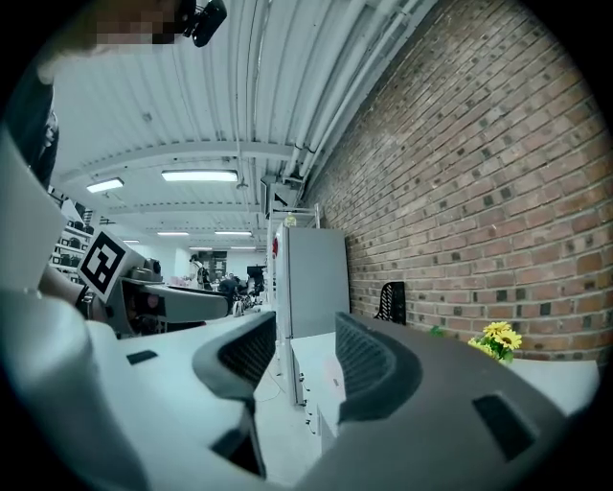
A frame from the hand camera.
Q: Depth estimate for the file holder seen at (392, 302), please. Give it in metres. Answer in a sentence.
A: The file holder seen at (392, 302) has a depth from the camera of 0.729 metres.
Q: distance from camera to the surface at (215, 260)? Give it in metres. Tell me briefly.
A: The depth of the surface at (215, 260) is 4.136 metres.
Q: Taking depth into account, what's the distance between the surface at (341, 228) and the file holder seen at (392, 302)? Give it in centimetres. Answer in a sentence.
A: As the crow flies, the surface at (341, 228) to the file holder seen at (392, 302) is 83.1 centimetres.
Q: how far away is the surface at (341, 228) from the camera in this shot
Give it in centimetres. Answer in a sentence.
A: The range from the camera to the surface at (341, 228) is 138.3 centimetres.
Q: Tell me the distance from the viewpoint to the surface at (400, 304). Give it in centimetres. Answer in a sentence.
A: The surface at (400, 304) has a depth from the camera of 68.8 centimetres.
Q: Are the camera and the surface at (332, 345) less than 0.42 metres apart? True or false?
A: False
